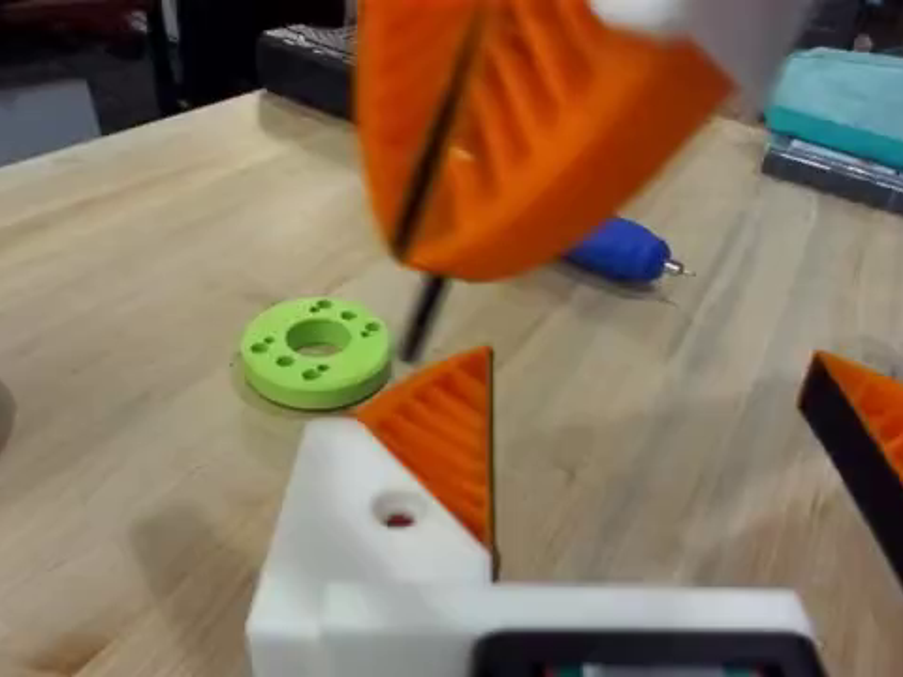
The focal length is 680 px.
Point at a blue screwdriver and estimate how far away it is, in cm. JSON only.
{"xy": [625, 254], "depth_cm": 51.9}
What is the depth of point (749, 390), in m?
0.458
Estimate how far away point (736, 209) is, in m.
0.686
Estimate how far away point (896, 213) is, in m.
0.730
